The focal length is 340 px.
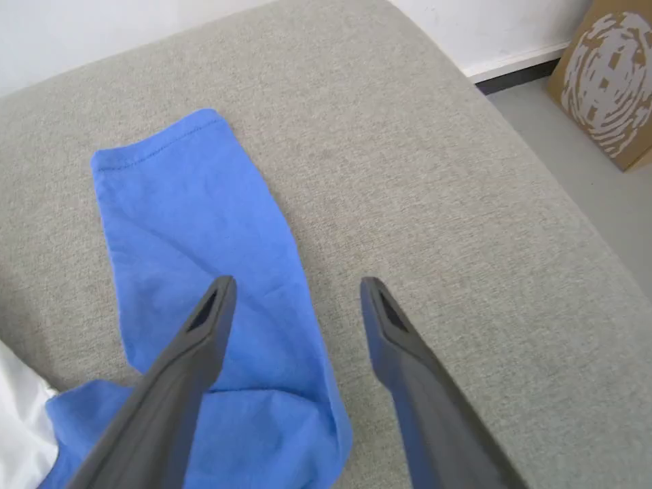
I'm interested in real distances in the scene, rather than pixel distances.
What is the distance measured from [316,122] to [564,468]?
24.5 centimetres

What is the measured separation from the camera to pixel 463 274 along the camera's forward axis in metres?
0.199

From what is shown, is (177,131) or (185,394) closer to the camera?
(185,394)

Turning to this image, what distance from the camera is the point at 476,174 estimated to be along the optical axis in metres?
0.231

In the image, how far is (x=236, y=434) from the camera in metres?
0.151

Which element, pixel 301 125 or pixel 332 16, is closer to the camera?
pixel 301 125

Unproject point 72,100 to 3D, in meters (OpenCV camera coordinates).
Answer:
(-0.235, -0.134, 0.287)

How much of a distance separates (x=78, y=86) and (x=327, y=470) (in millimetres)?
382

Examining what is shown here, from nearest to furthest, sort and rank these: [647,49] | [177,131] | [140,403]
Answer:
[140,403]
[177,131]
[647,49]

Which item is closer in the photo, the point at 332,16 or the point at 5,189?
the point at 5,189

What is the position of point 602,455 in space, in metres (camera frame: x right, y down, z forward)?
(0.127, 0.097, 0.157)

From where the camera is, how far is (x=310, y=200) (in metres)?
0.219

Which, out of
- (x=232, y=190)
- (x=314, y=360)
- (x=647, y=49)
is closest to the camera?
(x=314, y=360)

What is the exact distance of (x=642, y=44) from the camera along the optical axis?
52.2cm

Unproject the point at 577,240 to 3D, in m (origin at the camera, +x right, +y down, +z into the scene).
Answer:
(0.153, -0.002, 0.212)

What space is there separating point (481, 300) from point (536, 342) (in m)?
0.033

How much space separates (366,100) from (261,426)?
23.5 centimetres

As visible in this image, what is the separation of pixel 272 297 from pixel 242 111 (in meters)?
0.158

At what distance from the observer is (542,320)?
0.187 m

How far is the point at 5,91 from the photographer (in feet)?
1.356

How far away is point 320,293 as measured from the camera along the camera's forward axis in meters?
0.193

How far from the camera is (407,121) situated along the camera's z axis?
0.254 metres

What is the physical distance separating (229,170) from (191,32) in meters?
0.219
